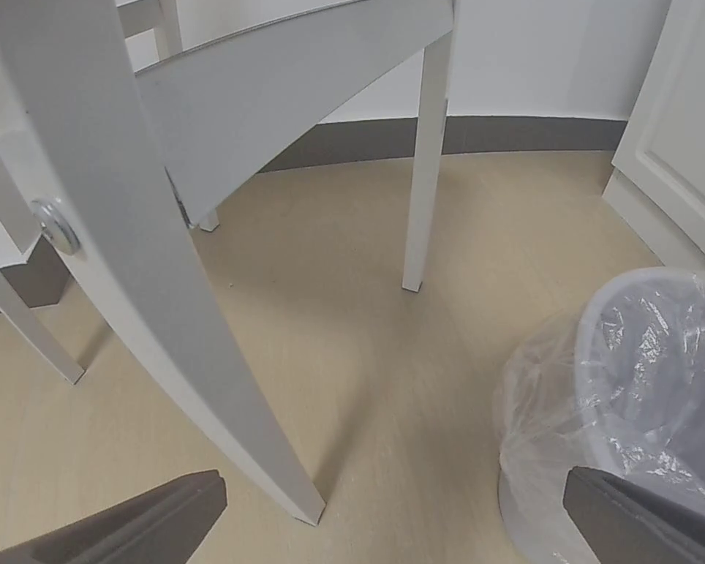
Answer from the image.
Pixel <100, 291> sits 8.6 centimetres from the camera.
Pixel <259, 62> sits 10.2 centimetres from the camera.
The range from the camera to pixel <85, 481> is 35.7 centimetres.
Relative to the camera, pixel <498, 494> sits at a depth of 34.4 centimetres.
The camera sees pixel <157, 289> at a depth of 9.0 centimetres.
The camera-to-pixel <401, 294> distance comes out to 54.1 centimetres.
